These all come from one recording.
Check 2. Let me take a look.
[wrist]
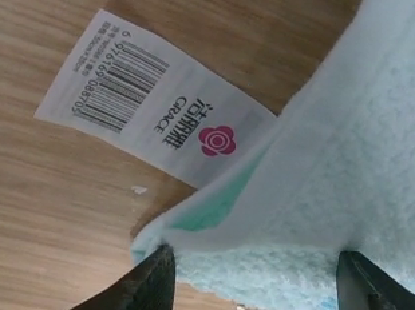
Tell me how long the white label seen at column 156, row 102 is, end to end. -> approximately 0.046 m
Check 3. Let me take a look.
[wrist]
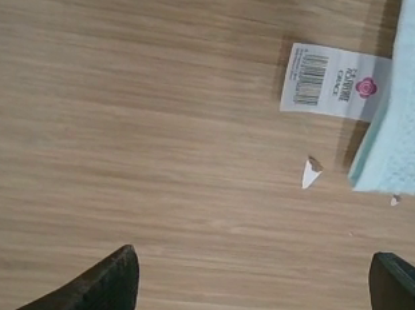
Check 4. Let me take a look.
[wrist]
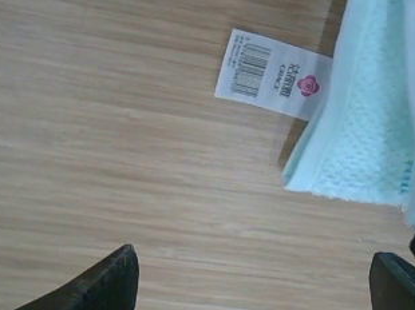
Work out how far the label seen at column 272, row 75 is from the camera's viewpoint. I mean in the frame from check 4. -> approximately 0.229 m
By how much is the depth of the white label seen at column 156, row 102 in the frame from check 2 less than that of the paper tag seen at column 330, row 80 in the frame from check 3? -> 0.112 m
